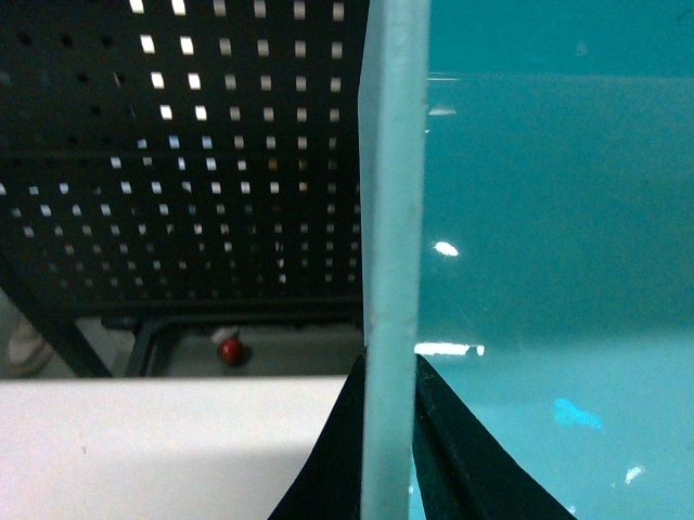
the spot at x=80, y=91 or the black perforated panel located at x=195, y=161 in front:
The spot at x=80, y=91.
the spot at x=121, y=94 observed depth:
44.2 cm.
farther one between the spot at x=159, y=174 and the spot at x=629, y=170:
The spot at x=159, y=174.
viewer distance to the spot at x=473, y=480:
6.7 cm.
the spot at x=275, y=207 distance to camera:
58.3 cm.
